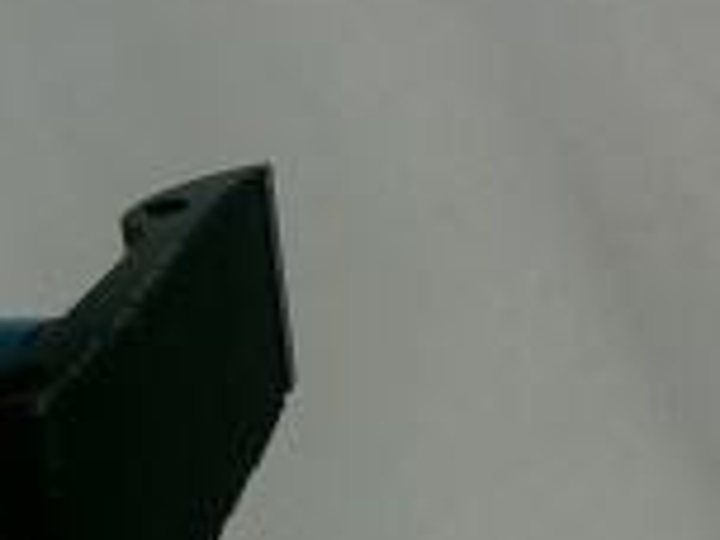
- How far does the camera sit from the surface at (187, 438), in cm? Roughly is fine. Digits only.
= 9
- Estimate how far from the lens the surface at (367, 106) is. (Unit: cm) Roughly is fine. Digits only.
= 28
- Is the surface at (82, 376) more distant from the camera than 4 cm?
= yes
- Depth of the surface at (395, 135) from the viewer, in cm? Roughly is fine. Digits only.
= 27
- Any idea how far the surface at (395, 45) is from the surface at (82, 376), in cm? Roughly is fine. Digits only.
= 22
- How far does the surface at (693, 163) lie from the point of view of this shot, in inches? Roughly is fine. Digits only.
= 10
